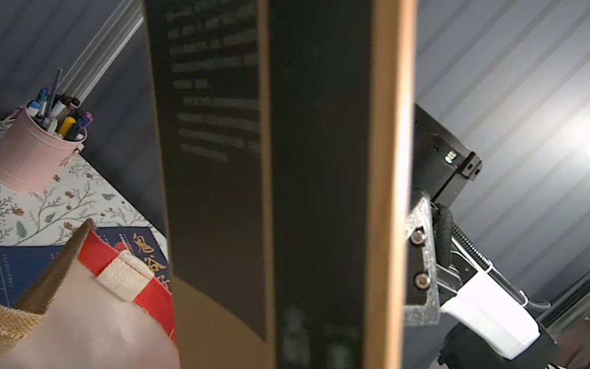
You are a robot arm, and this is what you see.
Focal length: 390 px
(1) Which is closer to the camera if you compare the point at (476, 74) and the point at (126, 50)?
Solution: The point at (476, 74).
(2) How much distance separates the camera from the point at (516, 190) in centimeters?
Solution: 74.6 centimeters.
(3) camera to the point at (509, 261) distance pls
In centimeters, please.
Solution: 78.0 centimeters.
